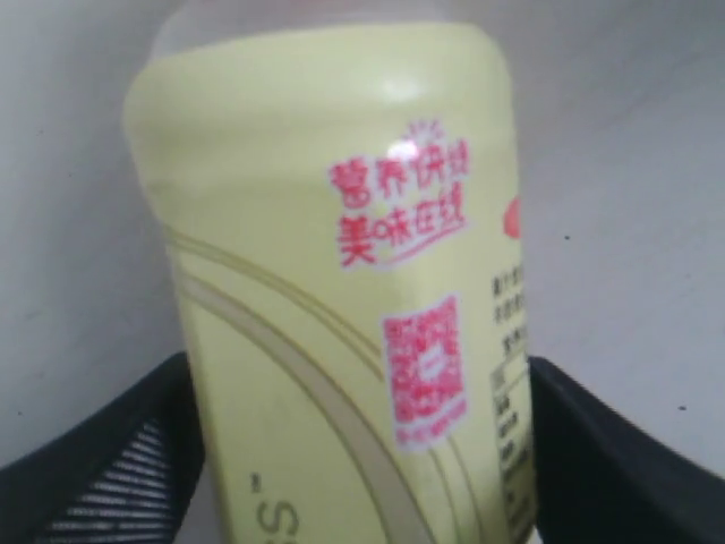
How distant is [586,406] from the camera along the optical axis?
0.310 ft

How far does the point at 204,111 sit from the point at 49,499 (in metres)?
0.05

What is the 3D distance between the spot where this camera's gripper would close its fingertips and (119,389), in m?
0.07

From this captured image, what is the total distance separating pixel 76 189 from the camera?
0.14 meters

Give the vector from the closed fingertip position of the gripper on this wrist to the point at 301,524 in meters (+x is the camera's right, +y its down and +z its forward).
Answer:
(-0.010, 0.008, -0.039)

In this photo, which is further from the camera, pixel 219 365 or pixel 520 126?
pixel 520 126

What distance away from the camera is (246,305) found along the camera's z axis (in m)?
0.08

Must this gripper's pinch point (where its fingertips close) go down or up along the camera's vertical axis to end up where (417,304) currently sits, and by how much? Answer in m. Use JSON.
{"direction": "up", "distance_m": 0.024}

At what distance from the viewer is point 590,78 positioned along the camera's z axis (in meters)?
0.12

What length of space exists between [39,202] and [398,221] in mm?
109

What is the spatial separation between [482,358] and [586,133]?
68 millimetres

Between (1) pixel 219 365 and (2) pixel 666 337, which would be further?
(2) pixel 666 337

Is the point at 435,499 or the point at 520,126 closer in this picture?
the point at 435,499

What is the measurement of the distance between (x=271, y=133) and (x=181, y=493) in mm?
72

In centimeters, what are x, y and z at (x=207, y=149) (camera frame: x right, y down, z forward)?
(-2.0, -1.3, 7.4)

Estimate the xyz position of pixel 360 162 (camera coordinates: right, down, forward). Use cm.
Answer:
(0.0, -1.1, 7.1)

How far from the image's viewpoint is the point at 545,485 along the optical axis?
101mm

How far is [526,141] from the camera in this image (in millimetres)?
128

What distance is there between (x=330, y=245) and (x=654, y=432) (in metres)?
0.11

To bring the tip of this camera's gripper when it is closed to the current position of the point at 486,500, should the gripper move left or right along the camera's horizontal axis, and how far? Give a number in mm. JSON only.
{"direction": "right", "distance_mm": 17}

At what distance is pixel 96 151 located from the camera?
136 millimetres

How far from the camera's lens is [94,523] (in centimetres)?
7.1

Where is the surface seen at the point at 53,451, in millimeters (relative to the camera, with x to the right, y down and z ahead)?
(-42, 28, 77)

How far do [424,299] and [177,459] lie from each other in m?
0.06

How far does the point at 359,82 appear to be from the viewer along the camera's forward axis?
7.1 cm
